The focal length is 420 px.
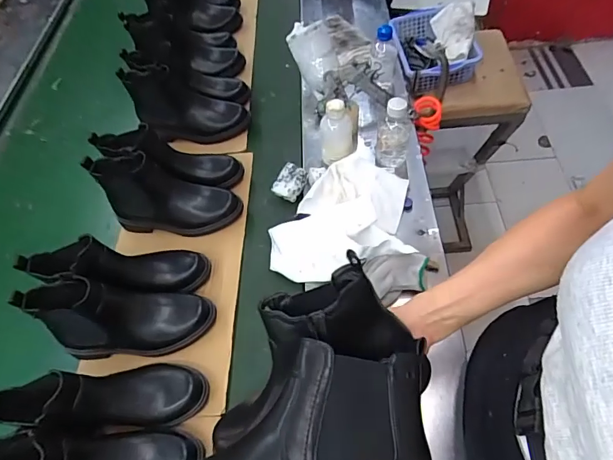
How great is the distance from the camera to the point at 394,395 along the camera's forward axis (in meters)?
0.353

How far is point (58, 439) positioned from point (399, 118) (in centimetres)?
68.4

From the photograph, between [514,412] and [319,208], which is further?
[319,208]

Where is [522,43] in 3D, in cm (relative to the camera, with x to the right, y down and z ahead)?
(112.6, -96.9, 217.9)

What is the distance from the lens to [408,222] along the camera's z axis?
727 millimetres

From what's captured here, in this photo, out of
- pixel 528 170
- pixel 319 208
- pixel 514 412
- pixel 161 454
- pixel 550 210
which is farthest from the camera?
pixel 528 170

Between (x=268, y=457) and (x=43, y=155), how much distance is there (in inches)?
37.79

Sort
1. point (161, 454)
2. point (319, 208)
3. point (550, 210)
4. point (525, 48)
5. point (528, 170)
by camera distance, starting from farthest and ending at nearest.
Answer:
point (525, 48)
point (528, 170)
point (319, 208)
point (161, 454)
point (550, 210)

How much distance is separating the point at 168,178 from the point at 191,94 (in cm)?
24.0

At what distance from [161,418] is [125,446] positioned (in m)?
0.053

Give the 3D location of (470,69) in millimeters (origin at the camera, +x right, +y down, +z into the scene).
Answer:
(367, -357, 933)

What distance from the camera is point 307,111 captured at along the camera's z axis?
0.941 metres

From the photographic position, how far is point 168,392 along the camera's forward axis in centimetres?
59.3

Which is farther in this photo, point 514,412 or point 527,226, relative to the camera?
point 527,226

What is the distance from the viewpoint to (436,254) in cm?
67.9

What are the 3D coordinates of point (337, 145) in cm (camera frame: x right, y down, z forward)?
(5.8, -15.7, 77.6)

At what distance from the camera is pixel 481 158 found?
1268mm

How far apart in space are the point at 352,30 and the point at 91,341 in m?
0.898

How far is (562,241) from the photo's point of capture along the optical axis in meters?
0.408

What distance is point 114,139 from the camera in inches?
30.42

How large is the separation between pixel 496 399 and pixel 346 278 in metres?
0.185

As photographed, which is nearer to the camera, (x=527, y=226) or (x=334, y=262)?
(x=527, y=226)

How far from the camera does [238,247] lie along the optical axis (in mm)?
779
